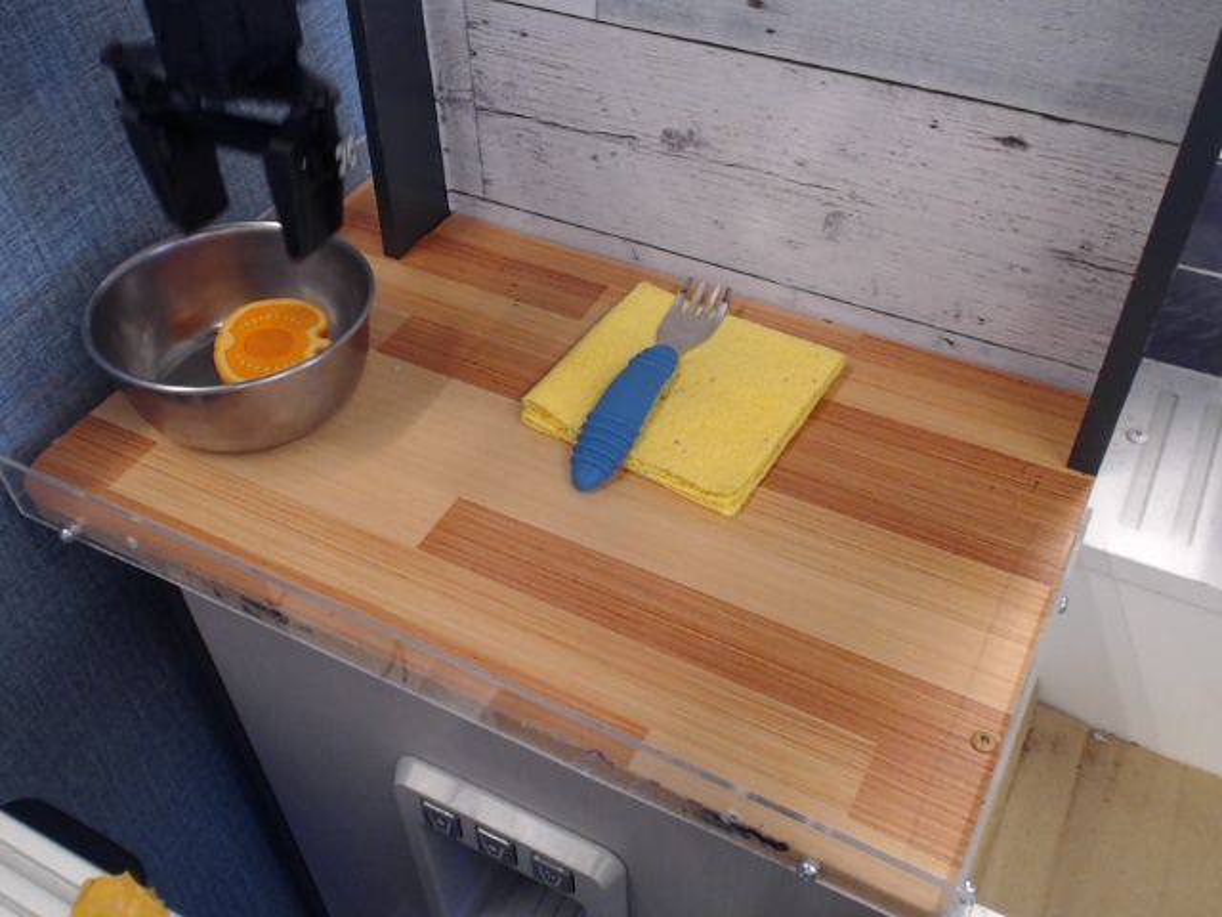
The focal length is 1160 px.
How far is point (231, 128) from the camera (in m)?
0.419
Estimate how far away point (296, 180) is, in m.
0.408
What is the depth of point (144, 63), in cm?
41.7
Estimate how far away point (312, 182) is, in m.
0.415
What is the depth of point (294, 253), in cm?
43.6
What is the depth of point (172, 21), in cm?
38.8
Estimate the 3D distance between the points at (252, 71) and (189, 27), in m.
0.027
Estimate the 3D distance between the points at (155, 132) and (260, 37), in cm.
5.7
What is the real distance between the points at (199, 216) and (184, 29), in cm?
8.9
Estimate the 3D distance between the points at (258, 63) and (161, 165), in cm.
5.9
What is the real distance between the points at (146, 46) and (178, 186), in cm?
5.1
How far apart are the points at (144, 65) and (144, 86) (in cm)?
1.4
